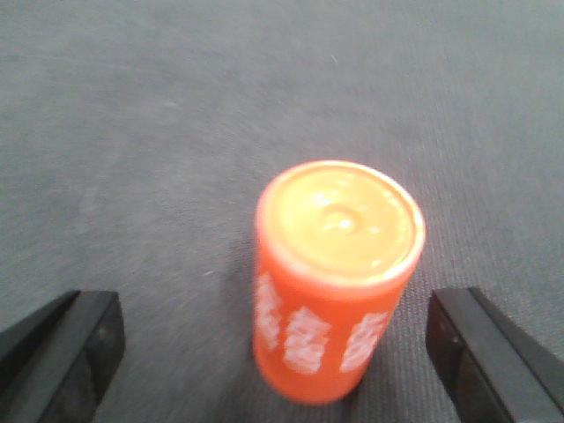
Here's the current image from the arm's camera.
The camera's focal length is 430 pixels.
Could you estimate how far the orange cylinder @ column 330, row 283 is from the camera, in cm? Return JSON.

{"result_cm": 11}

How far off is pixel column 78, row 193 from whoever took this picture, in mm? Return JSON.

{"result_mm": 210}

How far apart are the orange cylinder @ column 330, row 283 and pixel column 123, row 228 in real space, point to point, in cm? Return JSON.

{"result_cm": 12}

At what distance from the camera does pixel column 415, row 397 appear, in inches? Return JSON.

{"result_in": 6}

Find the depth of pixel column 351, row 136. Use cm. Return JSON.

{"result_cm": 26}

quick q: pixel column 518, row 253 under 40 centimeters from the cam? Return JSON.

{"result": true}

